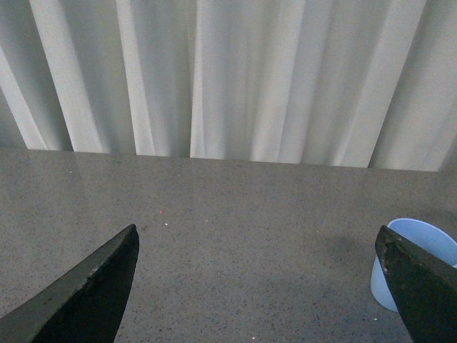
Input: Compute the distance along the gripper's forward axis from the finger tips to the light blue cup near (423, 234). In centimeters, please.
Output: around 19.3 centimeters
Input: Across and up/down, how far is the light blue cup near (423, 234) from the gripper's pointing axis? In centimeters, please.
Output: right: 23.7 centimeters, down: 17.2 centimeters
